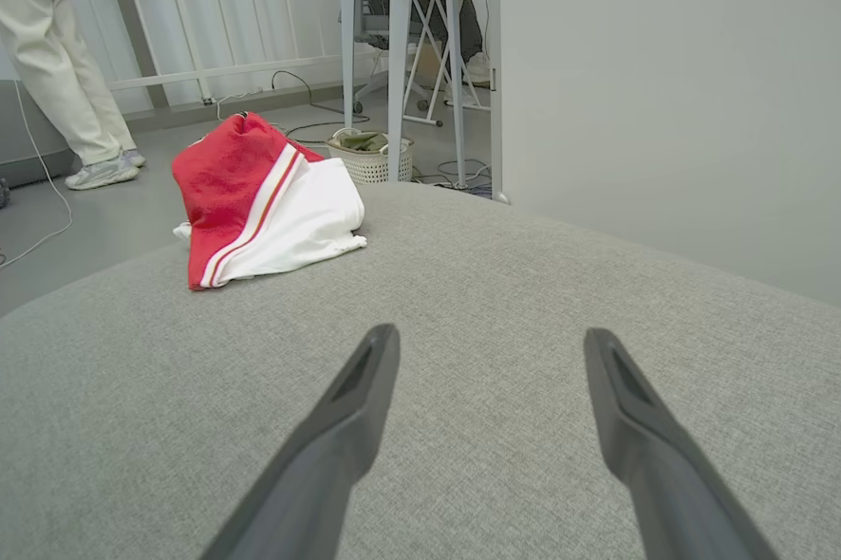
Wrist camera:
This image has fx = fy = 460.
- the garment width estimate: 14.4 cm
